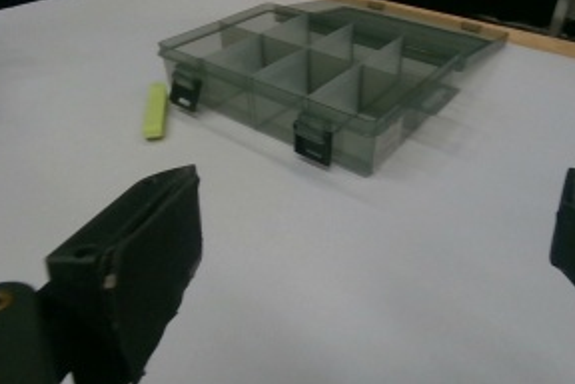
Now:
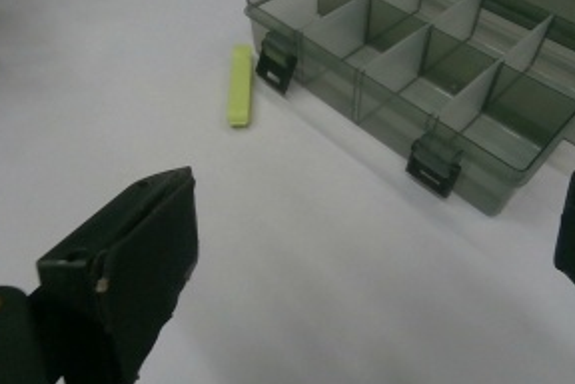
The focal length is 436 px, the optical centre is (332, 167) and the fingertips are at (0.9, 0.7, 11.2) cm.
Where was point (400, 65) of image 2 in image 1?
[288, 80]
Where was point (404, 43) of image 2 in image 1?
[287, 59]
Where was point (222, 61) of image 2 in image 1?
[141, 97]
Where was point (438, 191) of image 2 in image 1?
[321, 162]
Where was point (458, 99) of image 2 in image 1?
[327, 88]
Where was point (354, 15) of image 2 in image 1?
[250, 50]
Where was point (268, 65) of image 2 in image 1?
[178, 91]
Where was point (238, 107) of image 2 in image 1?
[152, 123]
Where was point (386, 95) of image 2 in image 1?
[271, 92]
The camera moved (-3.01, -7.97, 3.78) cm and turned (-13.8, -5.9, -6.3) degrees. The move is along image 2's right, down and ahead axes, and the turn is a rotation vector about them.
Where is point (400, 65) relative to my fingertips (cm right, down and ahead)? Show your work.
Same point in image 1: (288, 80)
Lens distortion: small
With the camera's turn undone = (288, 80) rotated by (13.8, 5.9, 6.3) degrees = (348, -39)
Shift in y = -39 - 65 = -104 px
Pixels from centre = -39 - 167 = -206 px
Depth = (focal length · move down - pixels from centre · move ahead) / shift = (436 · (-7.97) - (-206) · 3.78) / (-104) = (-3474.92 - (-778.68)) / (-104) = -2696.24 / (-104) = 25.9 cm
Right of the camera = (x - centre x) · depth / focal length = (400 - 332) · 25.9 / 436 = 4.0 cm
Down from the camera = (y - centre y) · depth / focal length = (65 - 167) · 25.9 / 436 = -6.1 cm
From the fingertips = (right, down, depth) - fingertips = (4.0, -6.1, 25.9) - (0.9, 0.7, 11.2) = (3.1, -6.8, 14.7) cm
Between the fingers? no
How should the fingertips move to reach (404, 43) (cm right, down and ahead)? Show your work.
Same point in image 1: (287, 59)
Lens distortion: small
With the camera's turn undone = (287, 59) rotated by (13.8, 5.9, 6.3) degrees = (349, -63)
Shift in y = -63 - 43 = -106 px
Pixels from centre = -63 - 167 = -230 px
Depth = (focal length · move down - pixels from centre · move ahead) / shift = (436 · (-7.97) - (-230) · 3.78) / (-106) = (-3474.92 - (-869.4)) / (-106) = -2605.52 / (-106) = 24.6 cm
Right of the camera = (x - centre x) · depth / focal length = (404 - 332) · 24.6 / 436 = 4.1 cm
Down from the camera = (y - centre y) · depth / focal length = (43 - 167) · 24.6 / 436 = -7.0 cm
From the fingertips = (right, down, depth) - fingertips = (4.1, -7.0, 24.6) - (0.9, 0.7, 11.2) = (3.2, -7.7, 13.4) cm
Between the fingers? no
